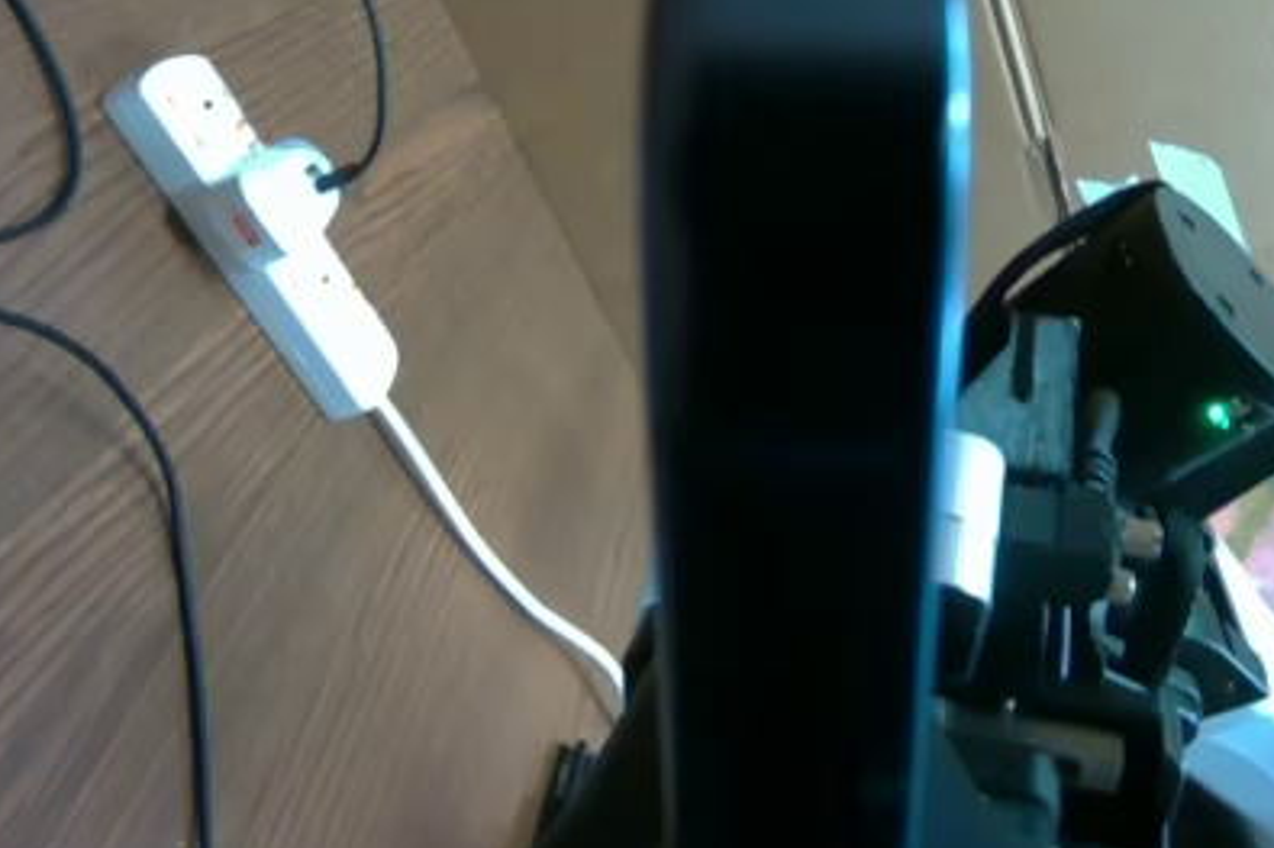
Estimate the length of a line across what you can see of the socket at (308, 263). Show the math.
Physical span ≈ 20.3 cm
Endpoints: (163, 63), (392, 379)
Apparent span = √((392 - 163)² + (379 - 63)²) = 390 px
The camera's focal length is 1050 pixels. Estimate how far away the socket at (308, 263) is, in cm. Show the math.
Depth = focal length × physical span / apparent span = 1050 × 20.3 / 390 = 54.7 cm
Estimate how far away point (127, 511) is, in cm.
44.4
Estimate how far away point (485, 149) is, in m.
0.87
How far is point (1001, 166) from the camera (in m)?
0.92
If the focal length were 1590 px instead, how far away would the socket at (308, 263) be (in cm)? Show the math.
Depth = focal length × physical span / apparent span = 1590 × 20.3 / 390 = 82.8 cm
